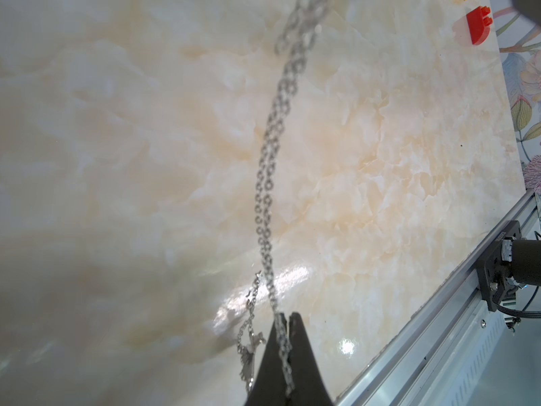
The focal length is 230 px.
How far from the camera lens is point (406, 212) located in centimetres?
21.9

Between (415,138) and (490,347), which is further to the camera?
(490,347)

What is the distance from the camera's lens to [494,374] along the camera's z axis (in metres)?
0.293

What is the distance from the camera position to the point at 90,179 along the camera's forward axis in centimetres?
10.4

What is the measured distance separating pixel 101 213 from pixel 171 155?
38 millimetres

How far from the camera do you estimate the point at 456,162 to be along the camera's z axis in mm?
287

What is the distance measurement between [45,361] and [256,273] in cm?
8.9

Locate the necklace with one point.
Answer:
[266,196]

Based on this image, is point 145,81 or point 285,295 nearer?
point 145,81

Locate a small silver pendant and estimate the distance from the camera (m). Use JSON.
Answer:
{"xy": [248, 354], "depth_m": 0.131}

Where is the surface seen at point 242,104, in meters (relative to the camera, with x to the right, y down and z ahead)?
(-0.016, -0.057, 0.141)

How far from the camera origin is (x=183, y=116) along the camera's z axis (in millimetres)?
124

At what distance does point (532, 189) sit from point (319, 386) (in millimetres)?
751

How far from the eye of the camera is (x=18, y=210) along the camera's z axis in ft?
0.307

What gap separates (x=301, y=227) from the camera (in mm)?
156

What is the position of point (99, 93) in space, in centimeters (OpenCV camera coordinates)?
(-7.6, -4.6, 10.8)

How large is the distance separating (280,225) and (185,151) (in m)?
0.069

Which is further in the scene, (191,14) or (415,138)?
(415,138)

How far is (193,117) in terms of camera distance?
0.126 metres
